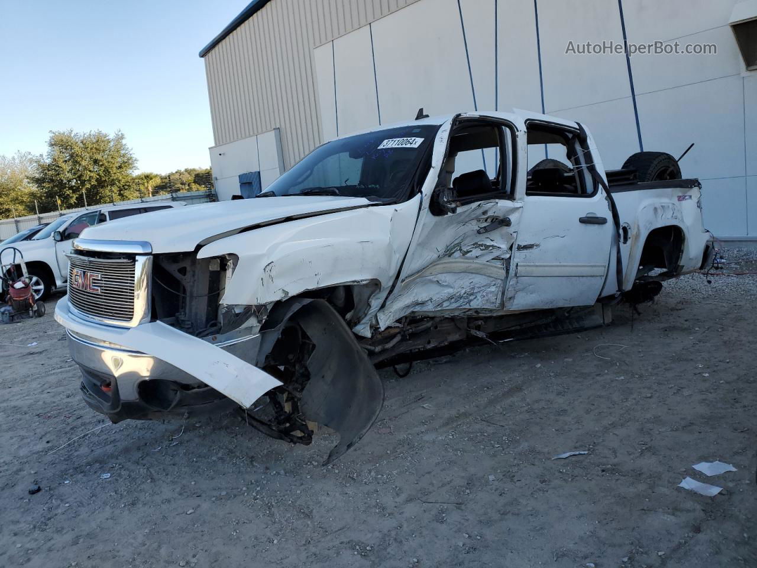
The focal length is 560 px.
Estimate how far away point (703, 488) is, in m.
2.717
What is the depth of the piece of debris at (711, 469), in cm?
288.5
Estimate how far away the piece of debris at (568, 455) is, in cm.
319.7
